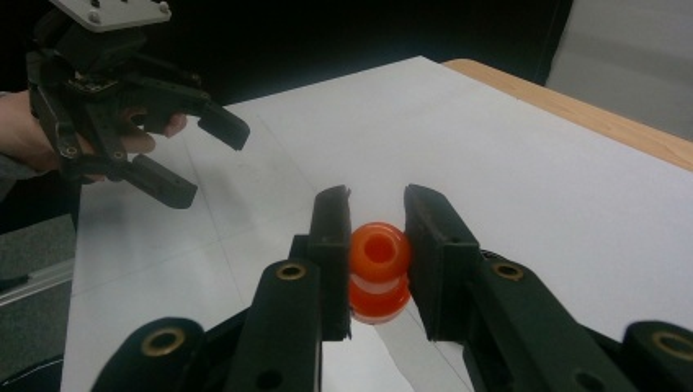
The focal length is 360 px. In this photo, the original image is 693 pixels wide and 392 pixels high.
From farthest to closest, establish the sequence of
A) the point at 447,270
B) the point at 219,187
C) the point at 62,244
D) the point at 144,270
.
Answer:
the point at 62,244
the point at 219,187
the point at 144,270
the point at 447,270

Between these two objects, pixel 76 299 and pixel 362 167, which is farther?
pixel 362 167

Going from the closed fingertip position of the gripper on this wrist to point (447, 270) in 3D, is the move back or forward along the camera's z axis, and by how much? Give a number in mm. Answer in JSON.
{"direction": "back", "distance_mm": 38}

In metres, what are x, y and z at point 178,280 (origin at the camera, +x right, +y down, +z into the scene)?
(-0.122, 0.062, 0.259)

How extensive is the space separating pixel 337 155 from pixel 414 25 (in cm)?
55.9

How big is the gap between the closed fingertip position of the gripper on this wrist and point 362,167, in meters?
0.244

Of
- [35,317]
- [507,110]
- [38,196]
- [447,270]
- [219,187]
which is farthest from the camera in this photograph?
[38,196]

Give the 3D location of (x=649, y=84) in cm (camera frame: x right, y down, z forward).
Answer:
(110.3, -40.5, 128.0)

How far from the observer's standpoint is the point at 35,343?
0.966m

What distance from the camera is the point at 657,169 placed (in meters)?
0.324

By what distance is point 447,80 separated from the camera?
50.2cm

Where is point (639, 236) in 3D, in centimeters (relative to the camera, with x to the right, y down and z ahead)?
(22.1, 3.0, 26.4)

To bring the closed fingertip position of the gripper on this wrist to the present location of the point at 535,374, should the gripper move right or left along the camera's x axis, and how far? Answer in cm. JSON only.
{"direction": "right", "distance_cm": 1.7}

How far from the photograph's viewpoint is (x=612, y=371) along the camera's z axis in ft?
0.153

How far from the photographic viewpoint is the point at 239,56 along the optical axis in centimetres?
57.4

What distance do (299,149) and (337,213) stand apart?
0.306m

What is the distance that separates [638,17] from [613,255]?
4.732 feet

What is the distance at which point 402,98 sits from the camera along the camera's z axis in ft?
1.526

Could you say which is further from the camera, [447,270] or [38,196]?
[38,196]

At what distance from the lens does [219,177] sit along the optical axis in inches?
13.98

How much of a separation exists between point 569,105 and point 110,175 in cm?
51.6

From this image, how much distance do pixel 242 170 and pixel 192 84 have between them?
10.1 centimetres

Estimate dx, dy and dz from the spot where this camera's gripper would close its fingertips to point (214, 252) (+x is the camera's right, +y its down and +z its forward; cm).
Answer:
(-11.2, 3.8, 16.6)

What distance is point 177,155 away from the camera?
390 mm

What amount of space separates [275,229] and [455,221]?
0.747ft

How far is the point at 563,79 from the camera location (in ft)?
5.001

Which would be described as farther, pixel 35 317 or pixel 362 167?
pixel 35 317
